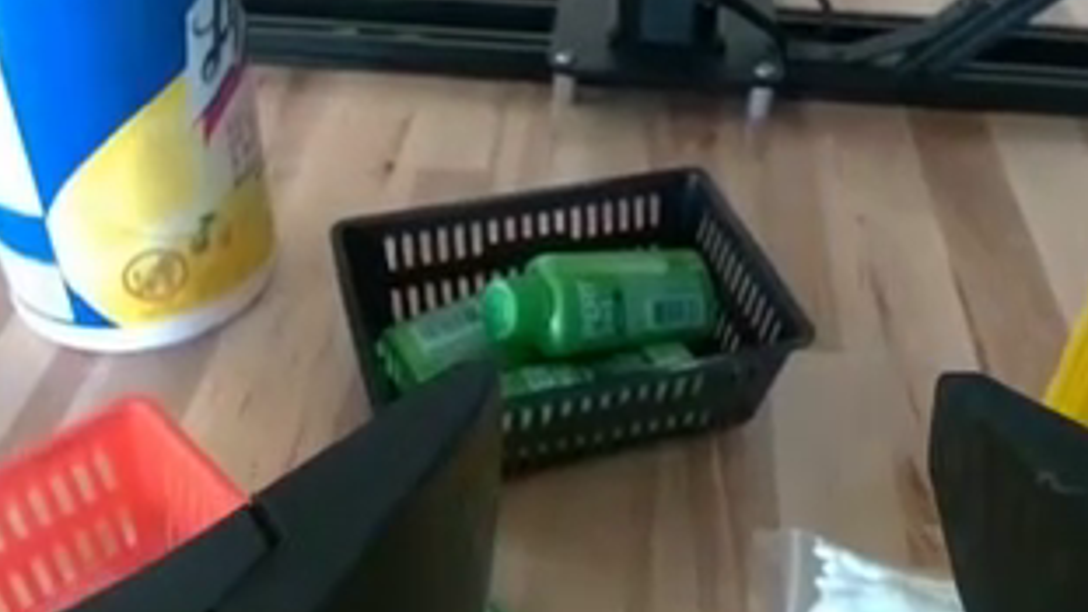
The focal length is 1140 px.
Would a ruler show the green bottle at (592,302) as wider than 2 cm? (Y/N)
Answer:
Y
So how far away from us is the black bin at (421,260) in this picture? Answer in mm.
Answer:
448 mm
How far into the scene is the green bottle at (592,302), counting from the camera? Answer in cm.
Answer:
41.8 cm
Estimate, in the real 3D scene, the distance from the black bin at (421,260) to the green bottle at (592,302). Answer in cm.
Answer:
7.6 cm
